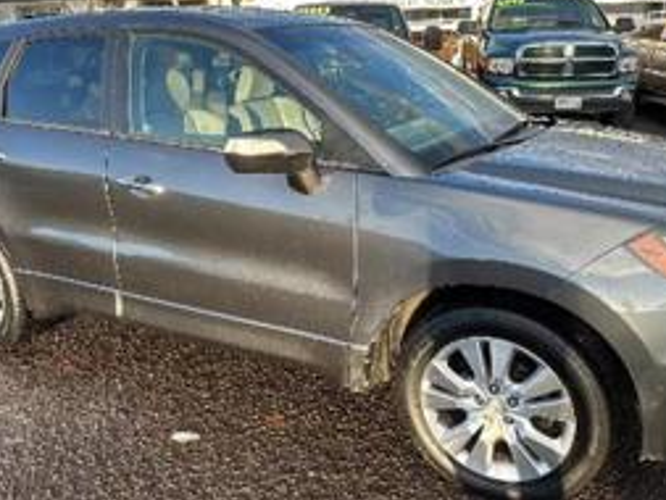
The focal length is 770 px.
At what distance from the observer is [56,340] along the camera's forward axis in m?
4.41

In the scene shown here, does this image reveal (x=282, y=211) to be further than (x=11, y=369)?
No

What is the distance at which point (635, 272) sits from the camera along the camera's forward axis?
242 cm

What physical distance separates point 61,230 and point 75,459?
109cm

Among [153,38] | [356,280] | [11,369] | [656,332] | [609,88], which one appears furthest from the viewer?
[609,88]

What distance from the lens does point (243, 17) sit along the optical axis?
3.46m

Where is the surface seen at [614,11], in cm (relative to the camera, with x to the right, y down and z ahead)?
(1375, -1161, 3644)

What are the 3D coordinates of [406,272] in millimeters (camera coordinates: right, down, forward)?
(269, 78, 2750)

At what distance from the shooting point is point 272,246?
3.03m

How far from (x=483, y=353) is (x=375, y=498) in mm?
673

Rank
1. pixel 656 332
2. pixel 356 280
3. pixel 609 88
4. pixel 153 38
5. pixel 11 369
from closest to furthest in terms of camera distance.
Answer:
1. pixel 656 332
2. pixel 356 280
3. pixel 153 38
4. pixel 11 369
5. pixel 609 88

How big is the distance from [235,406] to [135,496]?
711 millimetres

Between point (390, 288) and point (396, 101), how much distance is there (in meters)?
0.91

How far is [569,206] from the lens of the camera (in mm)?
2534

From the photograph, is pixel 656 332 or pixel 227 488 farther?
pixel 227 488

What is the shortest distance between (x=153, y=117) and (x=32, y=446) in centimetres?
149

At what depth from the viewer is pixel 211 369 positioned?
3.95 metres

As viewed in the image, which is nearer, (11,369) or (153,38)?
(153,38)

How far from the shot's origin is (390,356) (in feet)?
9.92

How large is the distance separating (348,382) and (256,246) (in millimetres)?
649

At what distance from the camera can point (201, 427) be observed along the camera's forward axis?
3411 mm

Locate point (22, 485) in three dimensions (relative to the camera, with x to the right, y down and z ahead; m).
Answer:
(-1.20, 0.91, 3.08)

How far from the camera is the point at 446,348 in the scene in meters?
2.80
